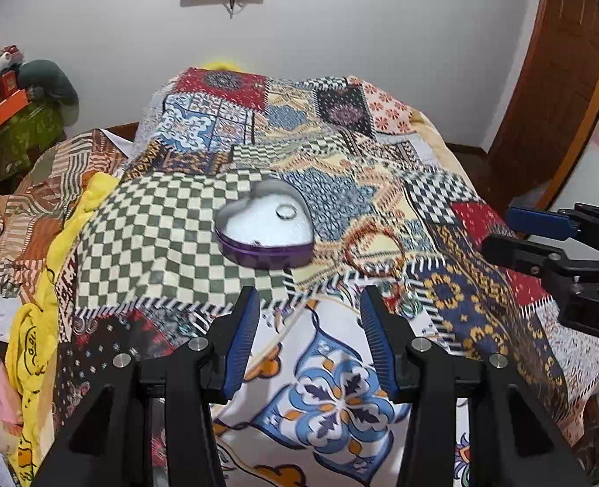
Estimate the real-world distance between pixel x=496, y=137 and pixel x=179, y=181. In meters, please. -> 2.278m
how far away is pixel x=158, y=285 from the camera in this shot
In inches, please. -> 8.6in
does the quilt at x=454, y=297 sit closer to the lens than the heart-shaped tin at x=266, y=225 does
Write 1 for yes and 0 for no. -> 1
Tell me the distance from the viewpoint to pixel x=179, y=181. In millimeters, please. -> 304mm
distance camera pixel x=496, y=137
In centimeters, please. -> 159.3cm
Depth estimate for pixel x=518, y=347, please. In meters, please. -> 0.170m
